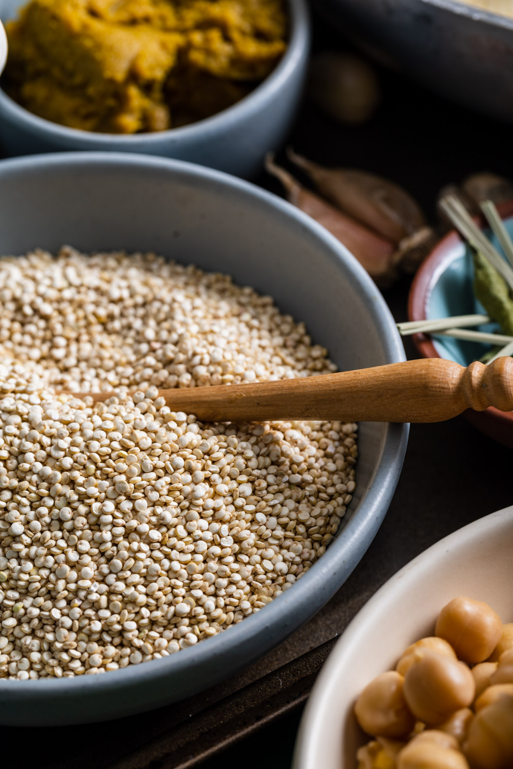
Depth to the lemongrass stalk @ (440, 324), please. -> 19.6 cm
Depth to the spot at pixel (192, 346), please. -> 19.5 cm
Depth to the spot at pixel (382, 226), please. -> 23.6 cm
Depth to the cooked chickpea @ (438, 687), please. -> 15.0 cm
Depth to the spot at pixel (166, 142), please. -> 21.8 cm
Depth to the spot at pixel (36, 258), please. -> 21.4 cm
